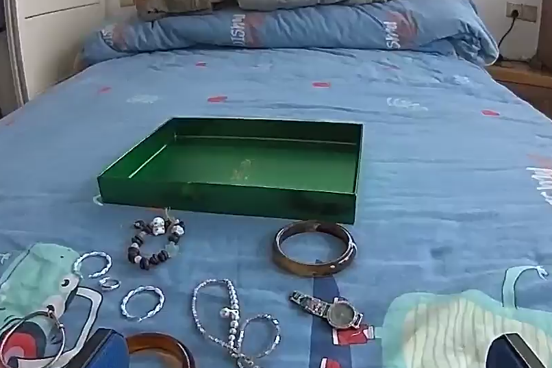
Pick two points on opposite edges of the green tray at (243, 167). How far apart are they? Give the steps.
Real size: about 30.7 cm
Edge pixels: (123, 155), (357, 173)
Apparent size = sqrt((357 - 123)^2 + (173 - 155)^2) = 235 px
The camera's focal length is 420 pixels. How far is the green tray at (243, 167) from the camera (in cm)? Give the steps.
Depth = focal length * real size / apparent size = 420 * 30.7 / 235 = 54.9 cm
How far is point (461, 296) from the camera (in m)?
0.325
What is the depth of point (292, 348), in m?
0.295
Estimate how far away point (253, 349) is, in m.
0.294
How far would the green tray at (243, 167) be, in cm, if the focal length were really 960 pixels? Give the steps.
Depth = focal length * real size / apparent size = 960 * 30.7 / 235 = 125.4 cm
